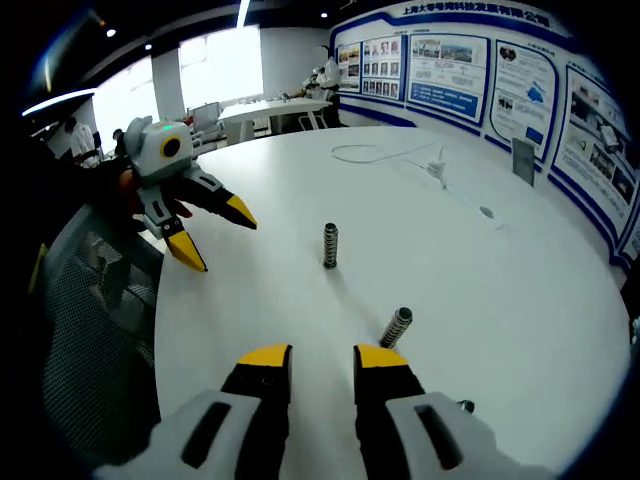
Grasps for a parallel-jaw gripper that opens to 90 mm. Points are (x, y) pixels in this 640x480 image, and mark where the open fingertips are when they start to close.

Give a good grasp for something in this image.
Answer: [[317, 243], [344, 253]]

